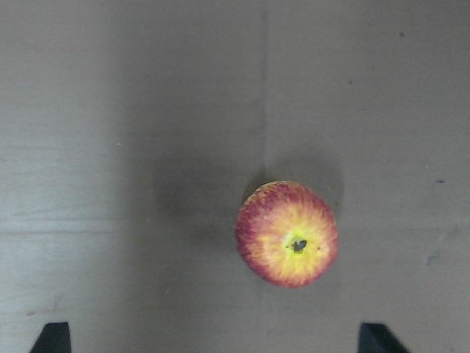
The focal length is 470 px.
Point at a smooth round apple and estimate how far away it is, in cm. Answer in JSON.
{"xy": [285, 230], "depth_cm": 30.0}
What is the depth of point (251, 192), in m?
0.358
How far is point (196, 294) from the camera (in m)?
0.375
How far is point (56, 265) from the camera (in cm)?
37.0
